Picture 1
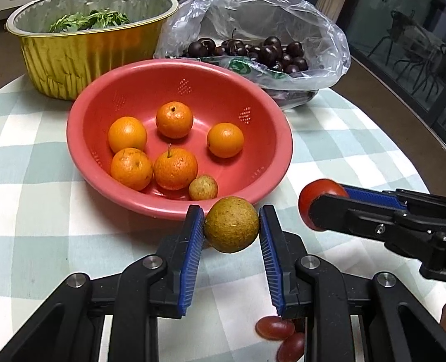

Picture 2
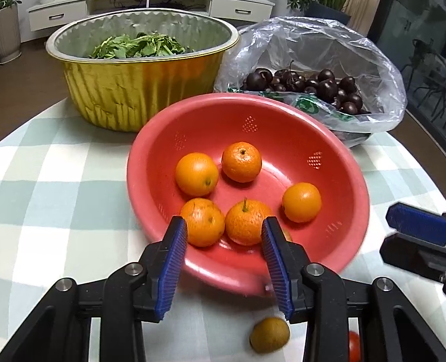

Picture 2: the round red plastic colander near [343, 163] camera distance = 20.4cm.
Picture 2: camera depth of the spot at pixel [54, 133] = 23.8cm.
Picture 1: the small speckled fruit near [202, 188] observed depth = 20.9cm.
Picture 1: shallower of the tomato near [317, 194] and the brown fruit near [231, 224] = The brown fruit.
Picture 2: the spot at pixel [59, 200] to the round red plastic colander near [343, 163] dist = 27.0cm.
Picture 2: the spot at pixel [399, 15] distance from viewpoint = 162.6cm.
